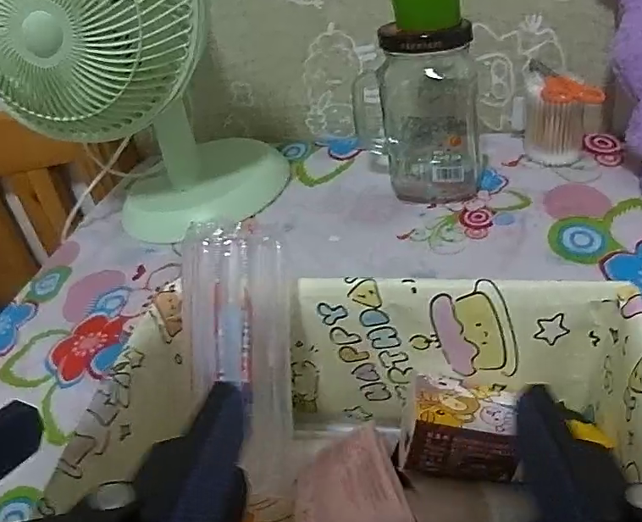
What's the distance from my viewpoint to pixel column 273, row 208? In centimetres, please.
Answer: around 46.5 cm
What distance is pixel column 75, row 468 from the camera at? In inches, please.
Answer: around 6.2 in
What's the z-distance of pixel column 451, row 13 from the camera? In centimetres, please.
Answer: around 33.9 cm
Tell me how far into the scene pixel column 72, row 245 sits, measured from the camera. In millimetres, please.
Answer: around 490 mm
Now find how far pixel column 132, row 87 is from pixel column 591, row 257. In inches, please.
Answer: around 13.6 in
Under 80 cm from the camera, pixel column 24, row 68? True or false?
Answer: true
